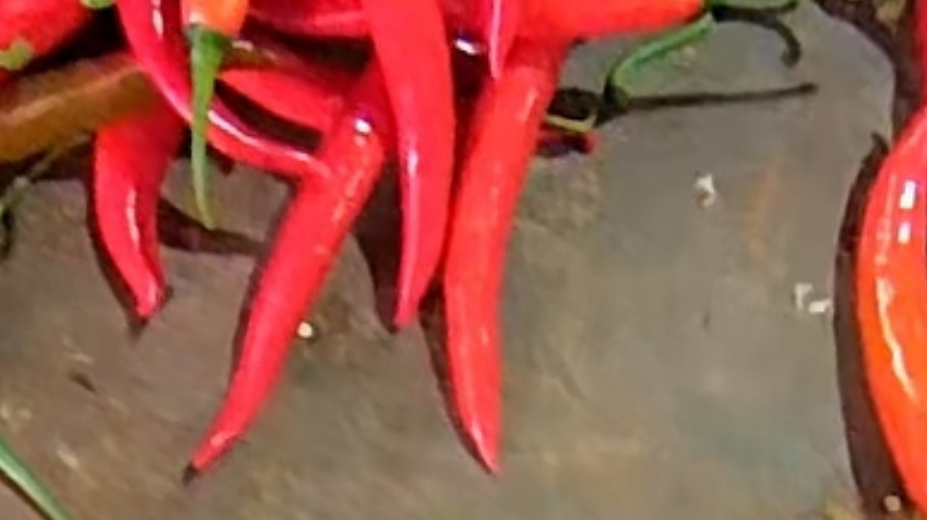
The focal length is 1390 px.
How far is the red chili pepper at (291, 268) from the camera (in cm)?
38.7
